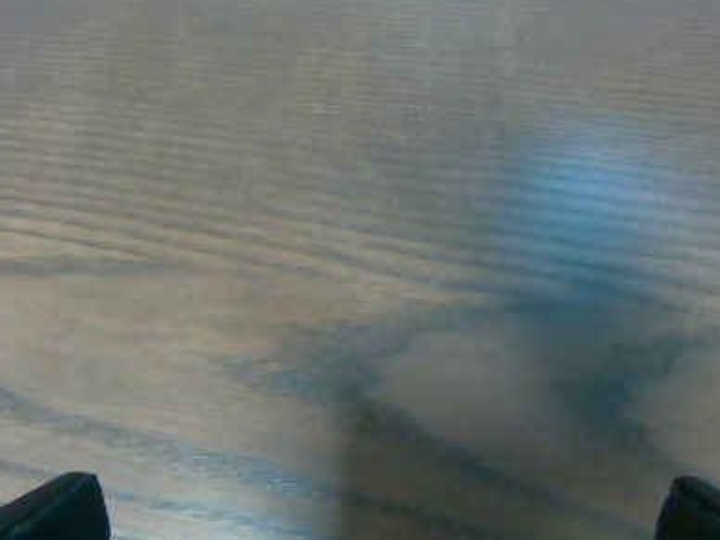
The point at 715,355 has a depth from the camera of twenty centimetres.
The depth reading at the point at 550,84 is twenty-six centimetres.
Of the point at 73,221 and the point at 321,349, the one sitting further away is the point at 73,221.
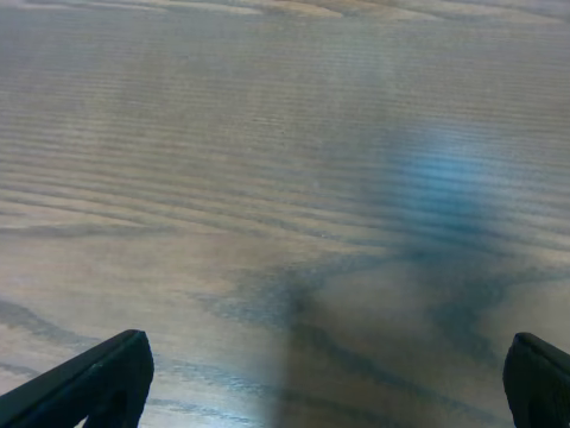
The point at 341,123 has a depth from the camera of twenty-four centimetres.
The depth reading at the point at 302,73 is twenty-six centimetres.
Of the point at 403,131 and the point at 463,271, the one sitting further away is the point at 403,131.
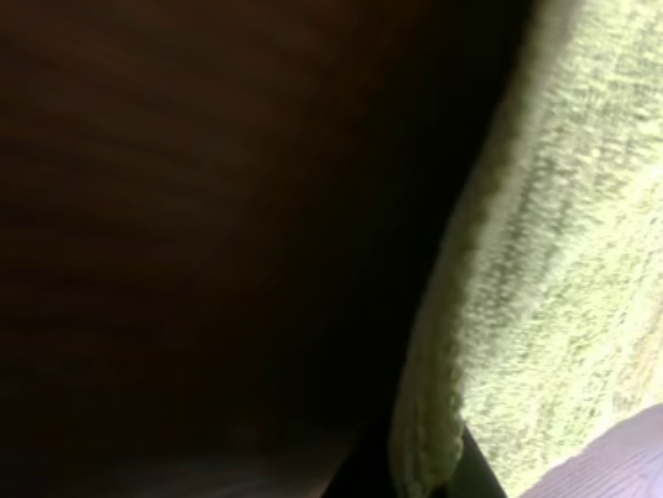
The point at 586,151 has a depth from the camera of nine centimetres.
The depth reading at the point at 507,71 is eight centimetres.
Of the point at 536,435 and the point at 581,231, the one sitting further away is the point at 536,435.
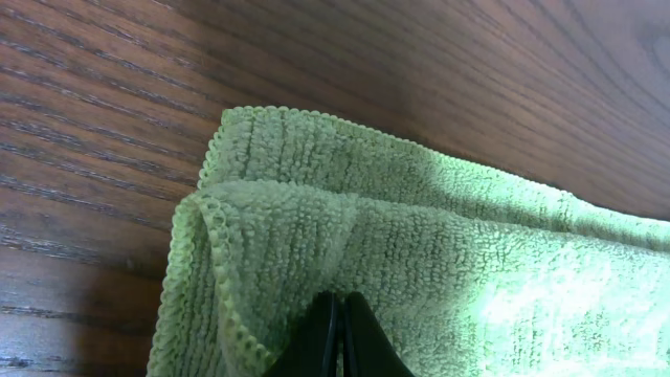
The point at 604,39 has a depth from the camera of eighteen centimetres.
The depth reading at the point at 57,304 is seven centimetres.
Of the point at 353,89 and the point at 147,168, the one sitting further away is the point at 353,89.
